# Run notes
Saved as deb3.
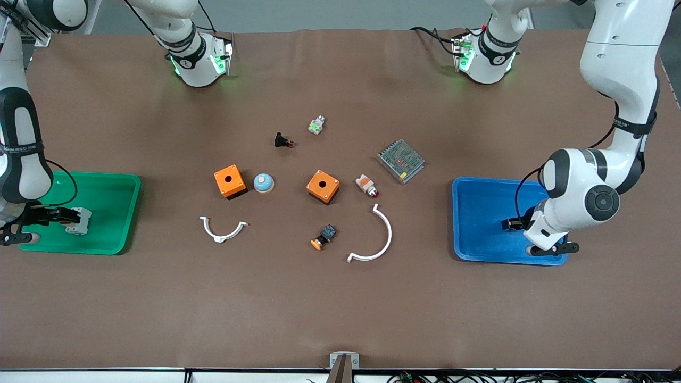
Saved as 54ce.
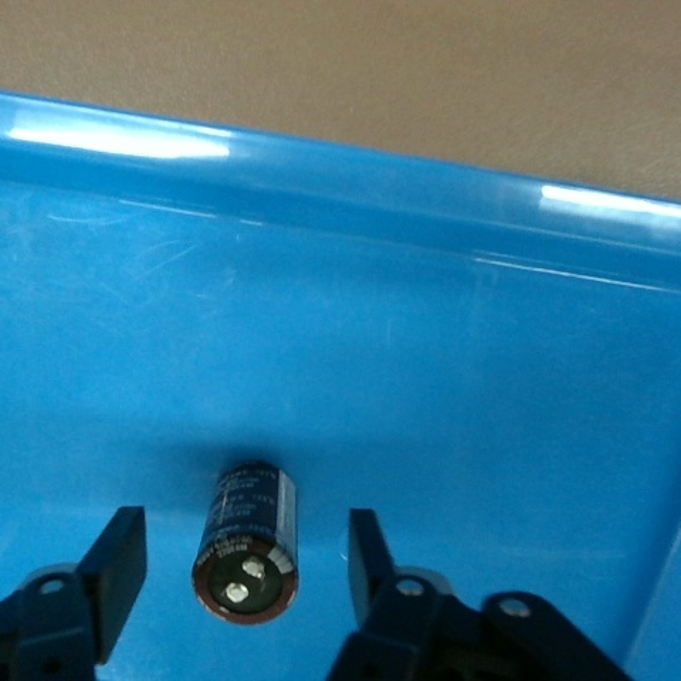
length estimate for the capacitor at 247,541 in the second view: 2.0in.
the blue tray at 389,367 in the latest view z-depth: 7.3in.
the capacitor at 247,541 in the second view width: 1.1in.
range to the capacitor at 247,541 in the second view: 5.9in.
